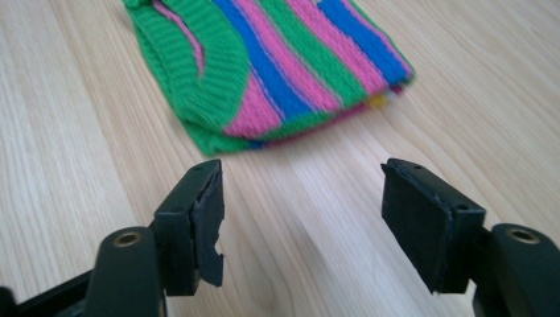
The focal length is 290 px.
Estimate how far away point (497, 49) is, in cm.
22.5
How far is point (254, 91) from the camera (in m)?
0.157
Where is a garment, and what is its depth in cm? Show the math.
Position in the image: (268, 66)
Edges: (156, 77), (412, 77)
Size in pixels = 412 - 156 = 256 px
True size ≈ 15.2 cm
Depth = focal length × true size / size in pixels = 290 × 15.2 / 256 = 17.2 cm
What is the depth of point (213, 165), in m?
0.095
